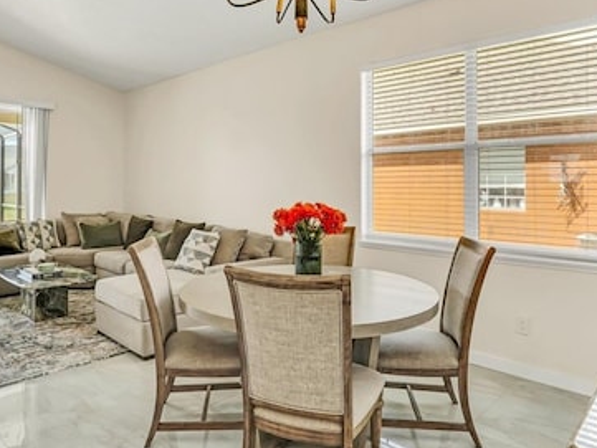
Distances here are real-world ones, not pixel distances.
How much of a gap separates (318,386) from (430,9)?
9.51 feet

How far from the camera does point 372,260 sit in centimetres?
403

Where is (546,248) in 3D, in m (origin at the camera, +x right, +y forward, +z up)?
(1.57, 3.21, -0.14)

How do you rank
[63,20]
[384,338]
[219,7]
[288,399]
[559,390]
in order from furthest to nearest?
[63,20], [219,7], [559,390], [384,338], [288,399]

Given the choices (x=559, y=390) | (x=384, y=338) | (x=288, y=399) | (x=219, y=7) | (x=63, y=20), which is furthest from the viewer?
(x=63, y=20)

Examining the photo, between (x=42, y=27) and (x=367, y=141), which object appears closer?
(x=367, y=141)

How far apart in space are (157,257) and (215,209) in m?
2.93

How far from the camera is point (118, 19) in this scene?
4.53 meters

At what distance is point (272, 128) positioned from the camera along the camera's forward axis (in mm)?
4735

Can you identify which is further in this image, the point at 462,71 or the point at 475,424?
the point at 462,71

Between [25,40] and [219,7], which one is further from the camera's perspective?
[25,40]

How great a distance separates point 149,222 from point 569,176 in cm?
475

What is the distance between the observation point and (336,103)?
4161mm

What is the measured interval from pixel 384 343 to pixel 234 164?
3197mm

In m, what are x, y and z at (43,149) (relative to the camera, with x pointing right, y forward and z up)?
(-3.37, 6.23, 0.99)

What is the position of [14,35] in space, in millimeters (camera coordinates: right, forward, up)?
(-3332, 5382, 2208)

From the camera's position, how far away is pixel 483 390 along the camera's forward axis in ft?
10.2

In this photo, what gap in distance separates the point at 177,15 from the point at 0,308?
3294 mm

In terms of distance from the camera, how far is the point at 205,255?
4.64 meters

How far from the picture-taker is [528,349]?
3.27 meters

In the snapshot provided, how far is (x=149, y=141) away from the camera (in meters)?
6.59

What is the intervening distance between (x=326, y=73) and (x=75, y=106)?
4.08 metres

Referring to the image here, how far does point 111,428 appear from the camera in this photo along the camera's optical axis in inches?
103
